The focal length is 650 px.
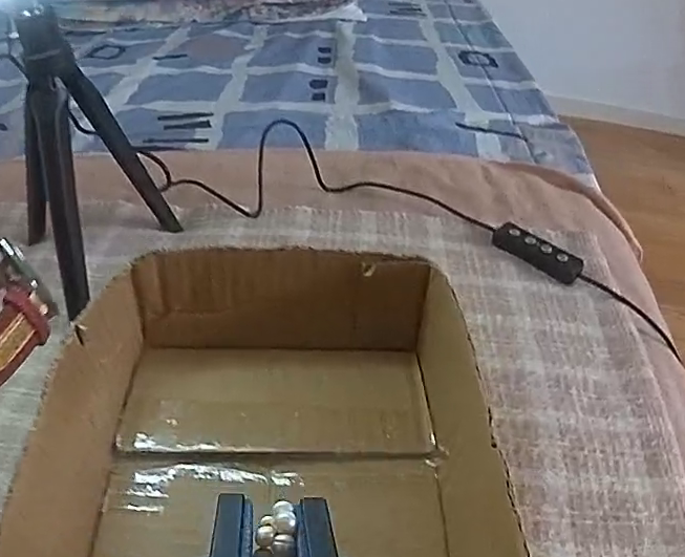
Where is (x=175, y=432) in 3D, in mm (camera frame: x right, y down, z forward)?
(-81, 75, 301)

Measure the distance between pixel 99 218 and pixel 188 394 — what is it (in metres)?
0.23

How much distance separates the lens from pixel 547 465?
0.30 metres

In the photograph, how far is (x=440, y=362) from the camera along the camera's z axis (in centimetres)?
30.9

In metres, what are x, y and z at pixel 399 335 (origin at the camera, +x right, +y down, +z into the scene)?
(0.031, 0.031, 0.352)

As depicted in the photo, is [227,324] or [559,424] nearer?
[559,424]

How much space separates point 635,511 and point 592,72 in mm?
1555

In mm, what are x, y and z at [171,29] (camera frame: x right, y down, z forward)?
(-286, -441, 1045)

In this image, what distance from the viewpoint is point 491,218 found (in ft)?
1.62

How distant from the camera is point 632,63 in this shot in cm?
154.6

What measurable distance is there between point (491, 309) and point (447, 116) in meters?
0.36

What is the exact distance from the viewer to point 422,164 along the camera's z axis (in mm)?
567

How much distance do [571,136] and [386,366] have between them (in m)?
0.46

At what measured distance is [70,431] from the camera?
0.25m

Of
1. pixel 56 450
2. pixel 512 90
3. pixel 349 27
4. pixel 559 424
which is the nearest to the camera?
pixel 56 450

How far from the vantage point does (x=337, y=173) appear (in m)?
0.55

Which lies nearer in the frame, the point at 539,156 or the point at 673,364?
the point at 673,364

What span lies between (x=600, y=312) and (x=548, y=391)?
0.09 meters

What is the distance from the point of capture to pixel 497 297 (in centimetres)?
41.1

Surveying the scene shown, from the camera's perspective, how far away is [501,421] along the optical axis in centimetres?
32.2

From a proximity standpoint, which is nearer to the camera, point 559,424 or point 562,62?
point 559,424

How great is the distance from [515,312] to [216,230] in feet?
0.73

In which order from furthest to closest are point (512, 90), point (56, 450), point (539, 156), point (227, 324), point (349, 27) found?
point (349, 27) → point (512, 90) → point (539, 156) → point (227, 324) → point (56, 450)
